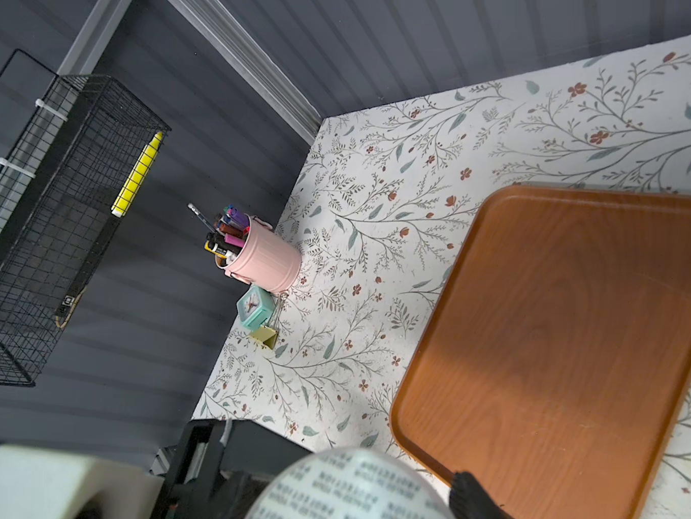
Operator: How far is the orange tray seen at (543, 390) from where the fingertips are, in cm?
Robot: 28
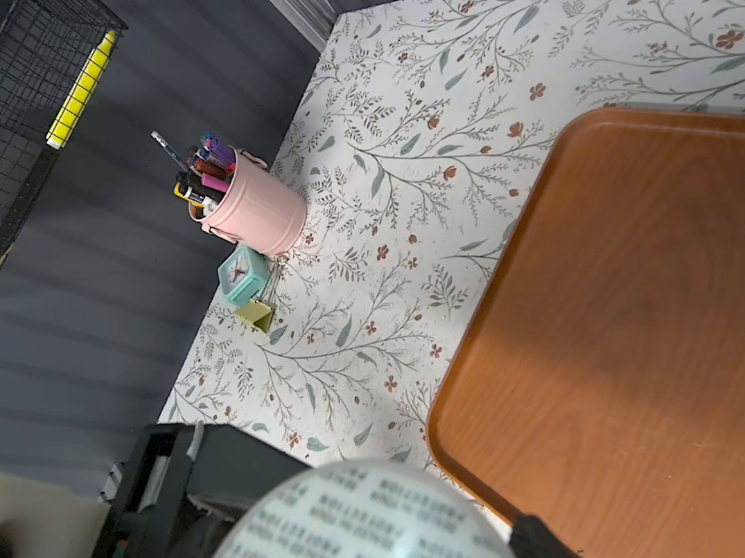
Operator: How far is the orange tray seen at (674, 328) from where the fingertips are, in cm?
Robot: 29
